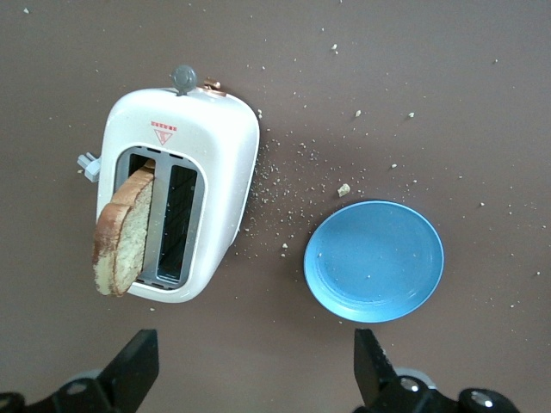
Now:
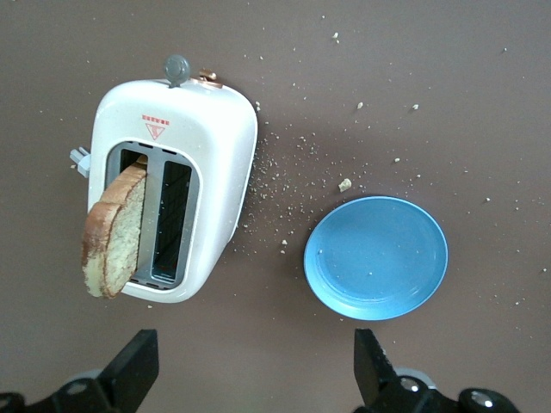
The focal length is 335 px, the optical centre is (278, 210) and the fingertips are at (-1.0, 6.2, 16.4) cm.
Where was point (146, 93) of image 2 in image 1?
[155, 101]
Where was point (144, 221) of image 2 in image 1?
[150, 223]
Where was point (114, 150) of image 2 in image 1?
[123, 154]
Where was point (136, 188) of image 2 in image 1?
[144, 191]
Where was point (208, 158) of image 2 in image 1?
[213, 163]
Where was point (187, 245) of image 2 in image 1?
[191, 246]
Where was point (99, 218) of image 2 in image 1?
[110, 218]
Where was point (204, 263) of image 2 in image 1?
[207, 264]
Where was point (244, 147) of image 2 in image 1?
[247, 153]
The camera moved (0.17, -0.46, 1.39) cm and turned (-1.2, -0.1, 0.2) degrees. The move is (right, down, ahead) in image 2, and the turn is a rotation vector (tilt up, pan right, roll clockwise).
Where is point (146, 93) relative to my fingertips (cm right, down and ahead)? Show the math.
Same point in image 1: (155, 101)
Lens distortion: small
Without the rotation = (155, 101) rotated by (1.2, 0.1, -0.2) degrees = (154, 94)
Shift in x = 154 - 146 = 8 px, too small to triangulate
Estimated depth ~ 27.8 cm
Right of the camera = (x - centre x) * depth / focal length = (146 - 278) * 27.8 / 335 = -11.0 cm
Down from the camera = (y - centre y) * depth / focal length = (93 - 210) * 27.8 / 335 = -9.7 cm
Offset = (right, down, depth) - fingertips = (-11.0, -9.7, 27.8) - (-1.0, 6.2, 16.4) = (-10.0, -15.9, 11.4) cm
Between the fingers? no
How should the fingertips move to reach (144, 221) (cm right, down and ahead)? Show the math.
Same point in image 1: (150, 223)
Lens distortion: small
Without the rotation = (150, 223) rotated by (1.2, 0.1, -0.2) degrees = (151, 216)
Shift in x = 151 - 144 = 7 px, too small to triangulate
Estimated depth ~ 32.2 cm
Right of the camera = (x - centre x) * depth / focal length = (144 - 278) * 32.2 / 335 = -12.9 cm
Down from the camera = (y - centre y) * depth / focal length = (221 - 210) * 32.2 / 335 = 1.1 cm
Offset = (right, down, depth) - fingertips = (-12.9, 1.1, 32.2) - (-1.0, 6.2, 16.4) = (-11.9, -5.1, 15.8) cm
Between the fingers? no
